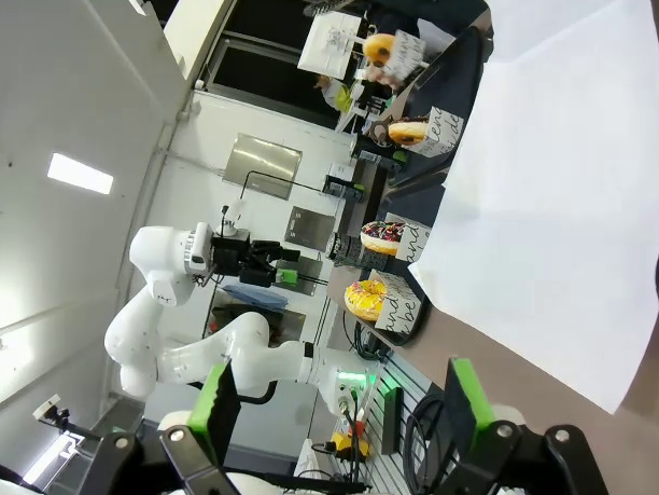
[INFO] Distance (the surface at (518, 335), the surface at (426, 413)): 17.4 inches
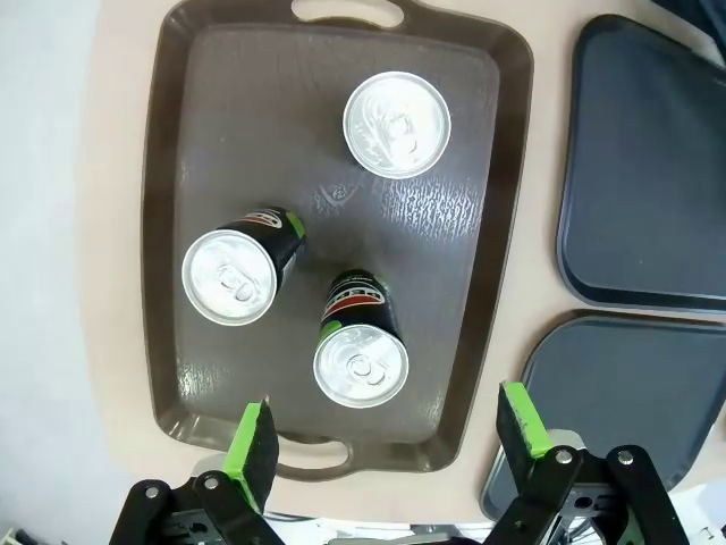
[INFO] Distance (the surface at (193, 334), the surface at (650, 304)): 17.4 inches
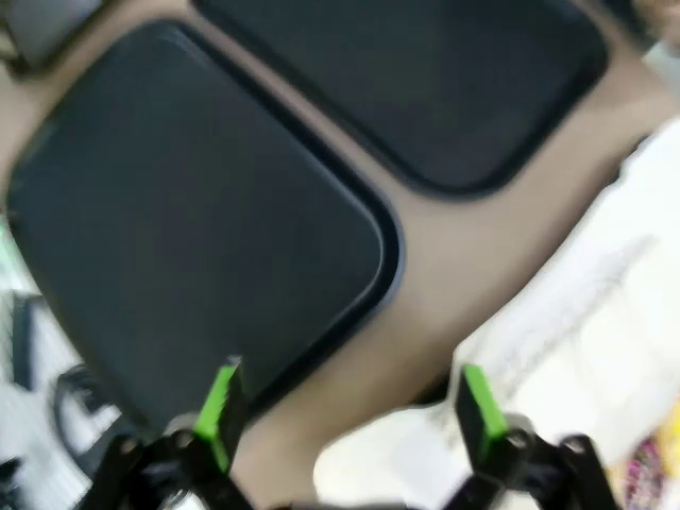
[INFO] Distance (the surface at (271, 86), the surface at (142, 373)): 9.8 inches
